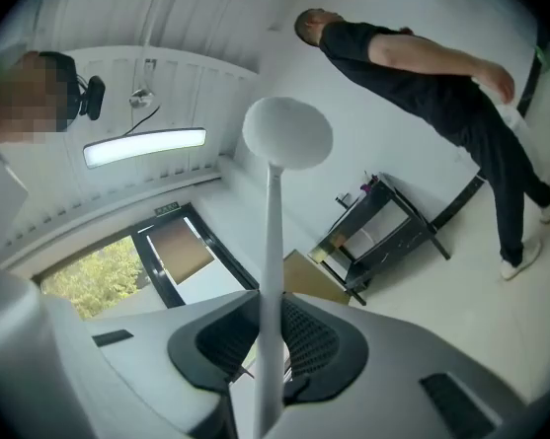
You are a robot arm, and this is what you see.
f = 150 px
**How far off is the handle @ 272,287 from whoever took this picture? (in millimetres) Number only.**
109

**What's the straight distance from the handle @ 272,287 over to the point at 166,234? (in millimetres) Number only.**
2297

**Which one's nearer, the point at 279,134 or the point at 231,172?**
point at 279,134

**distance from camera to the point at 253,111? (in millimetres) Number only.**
136

